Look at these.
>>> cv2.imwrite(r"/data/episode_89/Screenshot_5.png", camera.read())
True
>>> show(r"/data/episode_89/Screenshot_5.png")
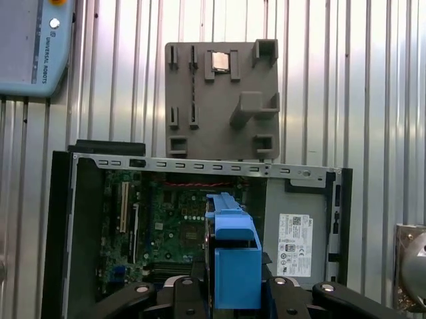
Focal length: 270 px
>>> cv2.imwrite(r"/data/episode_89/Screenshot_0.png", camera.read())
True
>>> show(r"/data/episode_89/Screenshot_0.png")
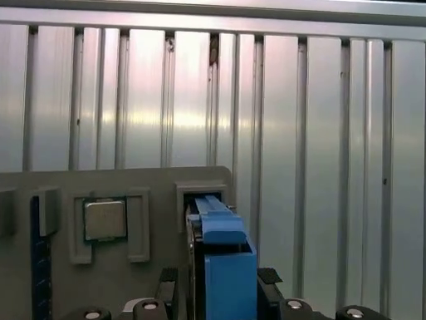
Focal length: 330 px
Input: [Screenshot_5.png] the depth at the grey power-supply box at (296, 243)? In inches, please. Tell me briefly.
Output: Roughly 13.0in from the viewpoint.
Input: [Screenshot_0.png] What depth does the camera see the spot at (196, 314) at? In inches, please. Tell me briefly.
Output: About 5.3in from the camera.
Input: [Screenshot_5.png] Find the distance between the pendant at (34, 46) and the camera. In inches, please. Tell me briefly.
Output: It's about 17.8in away.
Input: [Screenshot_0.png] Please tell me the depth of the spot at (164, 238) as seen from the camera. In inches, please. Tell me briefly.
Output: Estimated at 10.9in.
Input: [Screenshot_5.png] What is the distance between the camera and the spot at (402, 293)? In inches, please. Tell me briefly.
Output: Depth: 19.2in.
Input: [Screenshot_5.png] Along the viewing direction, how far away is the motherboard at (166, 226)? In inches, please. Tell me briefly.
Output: Its depth is about 18.3in.
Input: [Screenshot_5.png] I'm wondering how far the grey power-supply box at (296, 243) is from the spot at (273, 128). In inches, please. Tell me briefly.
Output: Best guess: 9.0in.
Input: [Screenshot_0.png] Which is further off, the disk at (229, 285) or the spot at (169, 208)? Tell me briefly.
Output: It's the spot at (169, 208).
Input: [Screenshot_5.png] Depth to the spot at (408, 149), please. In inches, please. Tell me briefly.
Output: 19.7in or so.
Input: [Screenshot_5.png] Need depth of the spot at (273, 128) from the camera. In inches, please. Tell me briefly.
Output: Somewhere near 19.2in.
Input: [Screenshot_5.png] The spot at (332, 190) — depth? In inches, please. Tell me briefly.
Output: Somewhere near 12.7in.
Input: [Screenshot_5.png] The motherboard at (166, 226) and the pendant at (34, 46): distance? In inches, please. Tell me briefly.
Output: 15.3in
